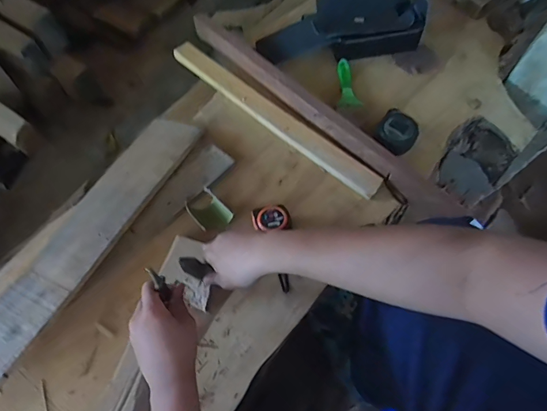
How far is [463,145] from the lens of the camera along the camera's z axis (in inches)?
31.60

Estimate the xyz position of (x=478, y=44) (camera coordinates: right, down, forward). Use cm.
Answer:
(45.3, -35.6, 90.1)

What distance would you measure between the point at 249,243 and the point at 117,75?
3.996ft

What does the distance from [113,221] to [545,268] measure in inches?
23.09

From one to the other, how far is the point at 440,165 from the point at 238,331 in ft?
2.56

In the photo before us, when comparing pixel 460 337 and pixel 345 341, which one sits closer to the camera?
pixel 460 337

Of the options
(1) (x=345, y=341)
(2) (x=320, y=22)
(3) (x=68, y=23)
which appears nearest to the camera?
(1) (x=345, y=341)

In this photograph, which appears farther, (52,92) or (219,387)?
(52,92)

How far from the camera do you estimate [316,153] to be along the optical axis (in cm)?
73.7

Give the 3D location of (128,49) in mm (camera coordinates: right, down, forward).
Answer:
(-546, -585, 1455)

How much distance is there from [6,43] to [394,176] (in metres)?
1.06

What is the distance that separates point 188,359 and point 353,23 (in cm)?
75.1

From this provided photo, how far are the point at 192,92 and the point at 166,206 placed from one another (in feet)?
1.00

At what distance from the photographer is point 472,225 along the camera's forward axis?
0.50 meters

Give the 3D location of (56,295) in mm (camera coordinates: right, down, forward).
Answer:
(-334, 138, 577)

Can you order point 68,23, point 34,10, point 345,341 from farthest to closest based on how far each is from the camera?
1. point 68,23
2. point 34,10
3. point 345,341

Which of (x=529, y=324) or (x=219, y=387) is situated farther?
(x=219, y=387)

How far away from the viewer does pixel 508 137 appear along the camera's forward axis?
76.6 centimetres

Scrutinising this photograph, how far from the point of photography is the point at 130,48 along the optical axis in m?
1.46

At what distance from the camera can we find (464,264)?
14.41 inches

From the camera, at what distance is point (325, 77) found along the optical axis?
81.5 cm

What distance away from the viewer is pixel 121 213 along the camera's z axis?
2.145 ft

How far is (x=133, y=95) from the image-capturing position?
1.41 metres
